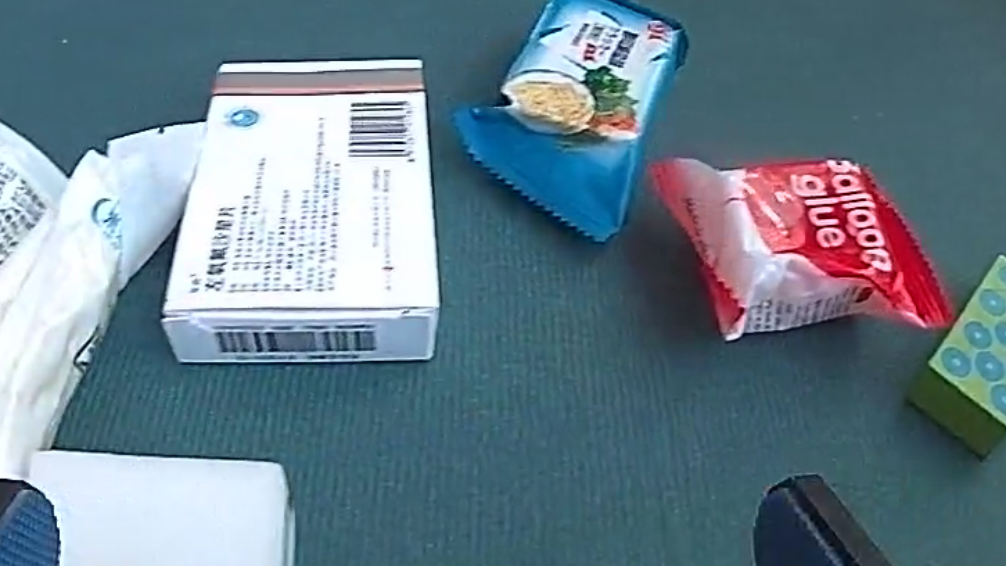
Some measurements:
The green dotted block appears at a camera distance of 180 millimetres.
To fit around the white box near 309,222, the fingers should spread 63 millimetres.
